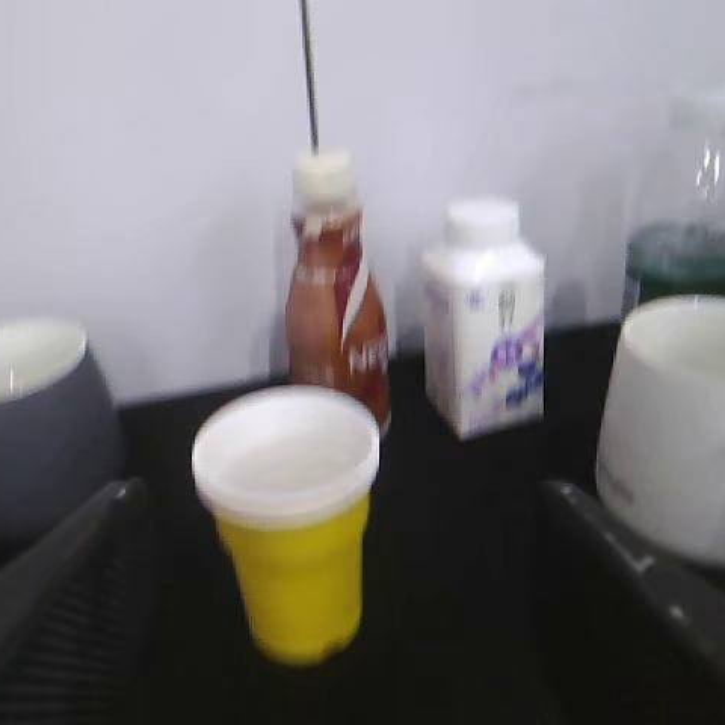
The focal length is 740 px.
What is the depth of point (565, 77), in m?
0.457
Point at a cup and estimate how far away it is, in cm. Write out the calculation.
Location: (286, 456)
Edges: (263, 650), (293, 386)
Span in pixels = sqrt((293 - 263)^2 + (650 - 386)^2) = 266 px
True span ≈ 10.4 cm
Distance = focal length * true span / span in pixels = 740 * 10.4 / 266 = 28.9 cm
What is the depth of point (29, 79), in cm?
39.0
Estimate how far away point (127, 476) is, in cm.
40.6
